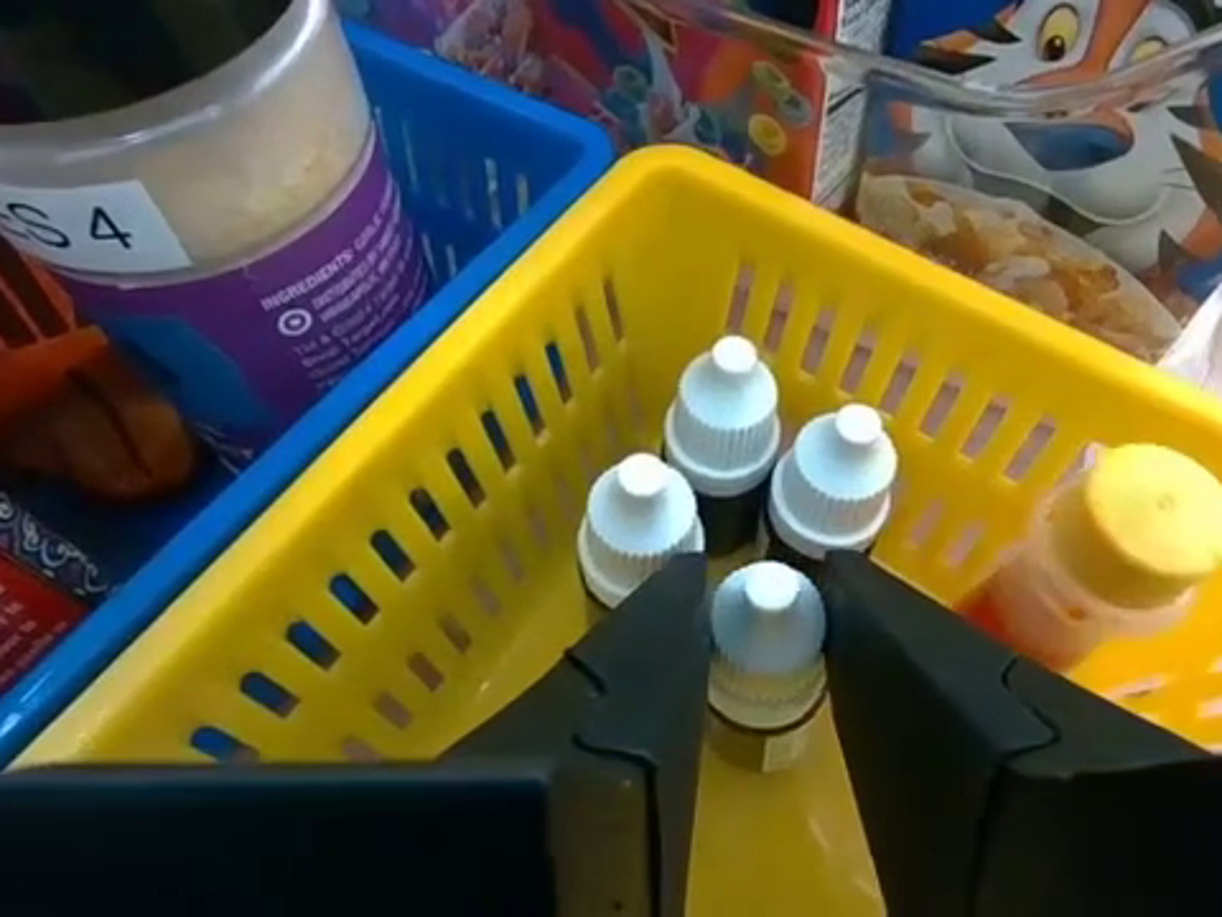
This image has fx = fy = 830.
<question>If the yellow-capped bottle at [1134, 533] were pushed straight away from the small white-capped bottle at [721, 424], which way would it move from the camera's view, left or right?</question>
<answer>right</answer>
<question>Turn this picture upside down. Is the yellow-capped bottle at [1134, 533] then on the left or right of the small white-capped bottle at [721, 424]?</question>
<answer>left</answer>
